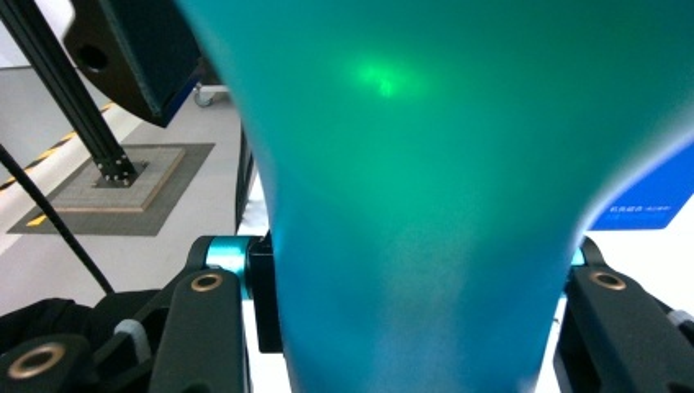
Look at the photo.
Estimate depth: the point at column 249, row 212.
0.365 meters
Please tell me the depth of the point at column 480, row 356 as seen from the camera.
0.062 meters
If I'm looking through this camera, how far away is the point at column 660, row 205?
0.280 meters
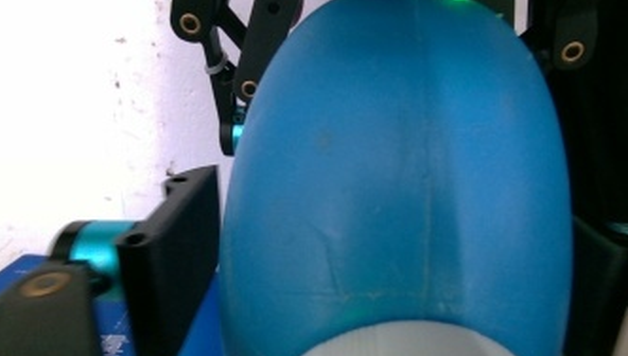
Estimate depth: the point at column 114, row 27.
0.292 meters
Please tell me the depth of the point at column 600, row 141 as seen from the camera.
0.353 meters
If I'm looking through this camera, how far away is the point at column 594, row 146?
0.357 meters
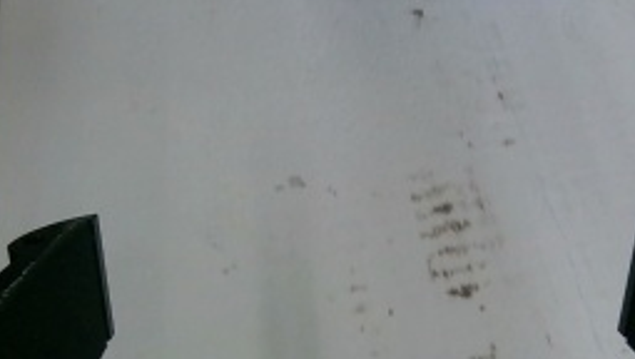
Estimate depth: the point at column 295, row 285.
0.267 meters
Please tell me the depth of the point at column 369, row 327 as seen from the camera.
0.262 meters
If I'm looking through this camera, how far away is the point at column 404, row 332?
0.263 meters
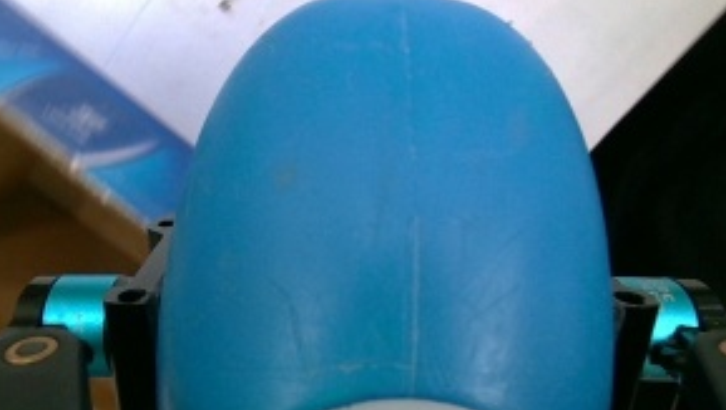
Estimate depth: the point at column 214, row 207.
0.073 meters
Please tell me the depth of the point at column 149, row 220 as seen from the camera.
0.212 meters
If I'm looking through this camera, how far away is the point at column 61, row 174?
0.358 meters
